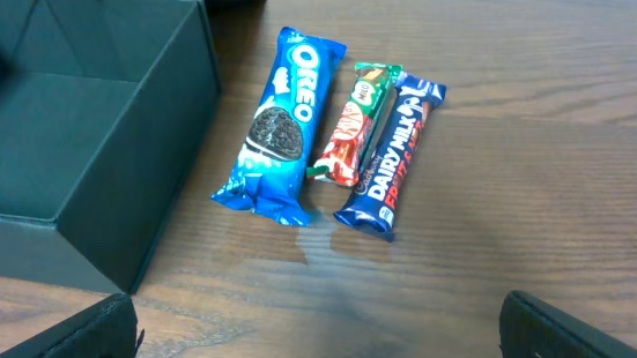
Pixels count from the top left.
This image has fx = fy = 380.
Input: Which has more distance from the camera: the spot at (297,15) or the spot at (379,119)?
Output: the spot at (297,15)
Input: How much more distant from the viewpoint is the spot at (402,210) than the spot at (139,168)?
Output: 1.9 in
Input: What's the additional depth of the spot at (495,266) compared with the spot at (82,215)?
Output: 2.7 in
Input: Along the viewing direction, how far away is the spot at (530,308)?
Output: 3.3 in
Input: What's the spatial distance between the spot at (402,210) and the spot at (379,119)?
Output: 2.7 in
